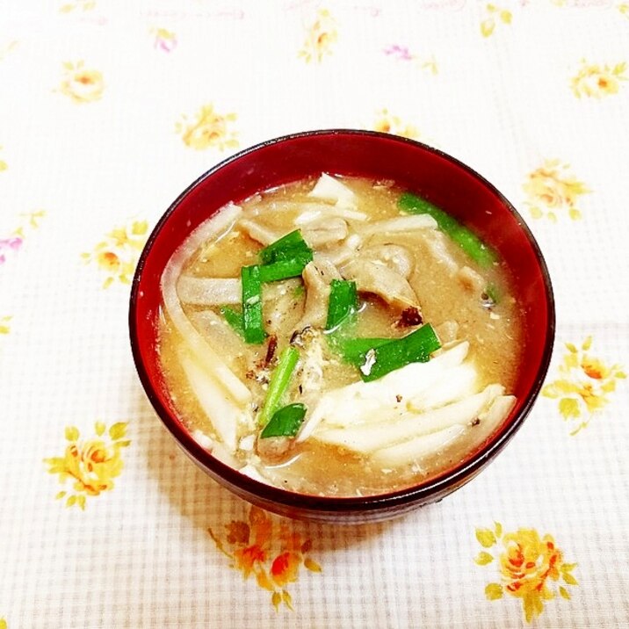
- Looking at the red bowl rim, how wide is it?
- 101 mm
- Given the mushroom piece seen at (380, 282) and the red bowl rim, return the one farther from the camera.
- The mushroom piece
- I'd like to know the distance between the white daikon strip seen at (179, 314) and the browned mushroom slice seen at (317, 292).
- 42 mm
